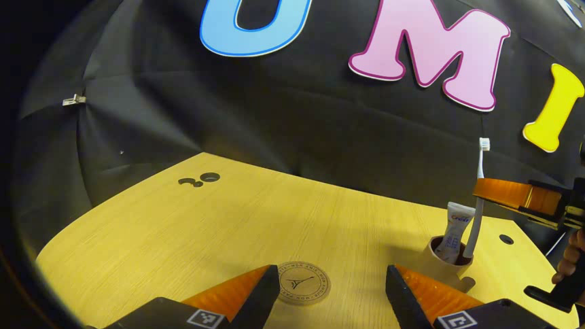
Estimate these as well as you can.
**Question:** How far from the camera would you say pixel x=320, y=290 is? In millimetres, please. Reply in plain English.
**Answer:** 247 millimetres or so.

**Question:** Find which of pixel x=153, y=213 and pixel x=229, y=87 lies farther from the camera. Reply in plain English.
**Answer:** Pixel x=229, y=87 is further.

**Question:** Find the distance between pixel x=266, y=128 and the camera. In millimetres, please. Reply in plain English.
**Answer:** Somewhere near 541 millimetres.

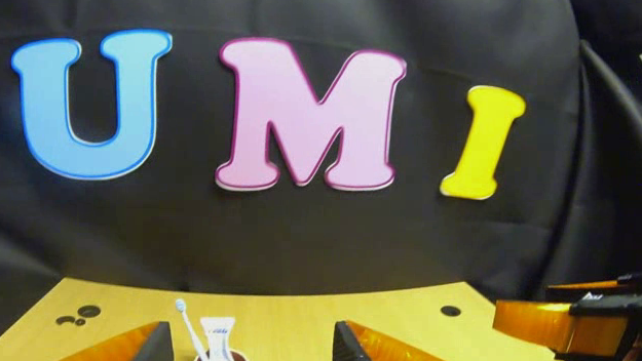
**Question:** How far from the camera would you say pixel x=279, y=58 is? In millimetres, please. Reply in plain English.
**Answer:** 531 millimetres or so.

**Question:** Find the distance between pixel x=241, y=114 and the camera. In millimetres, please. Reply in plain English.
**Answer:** Somewhere near 544 millimetres.

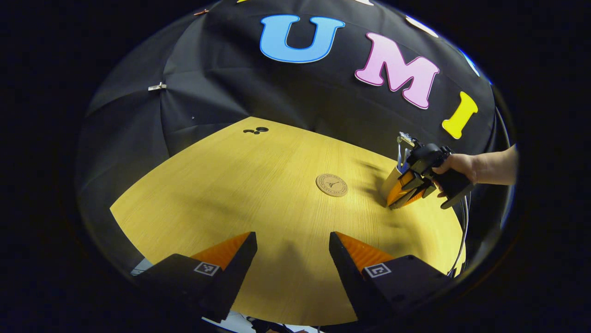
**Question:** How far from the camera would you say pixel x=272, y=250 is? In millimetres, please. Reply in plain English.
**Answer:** 199 millimetres or so.

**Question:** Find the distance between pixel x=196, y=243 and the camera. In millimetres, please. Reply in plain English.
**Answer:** Somewhere near 169 millimetres.

